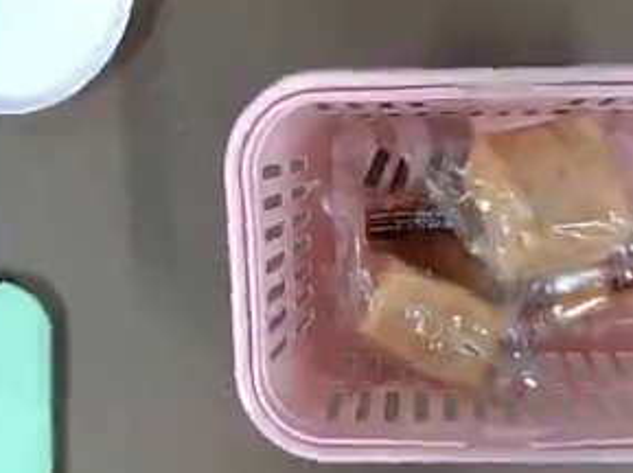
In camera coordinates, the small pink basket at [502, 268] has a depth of 0.44 m.
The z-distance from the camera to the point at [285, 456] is 0.61 m.
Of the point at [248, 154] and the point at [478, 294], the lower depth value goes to the point at [248, 154].
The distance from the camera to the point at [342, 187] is 0.57 m.
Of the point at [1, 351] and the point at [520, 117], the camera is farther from the point at [1, 351].
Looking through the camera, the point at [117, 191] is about 0.60 m away.
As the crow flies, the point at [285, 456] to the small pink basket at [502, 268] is 0.25 m.
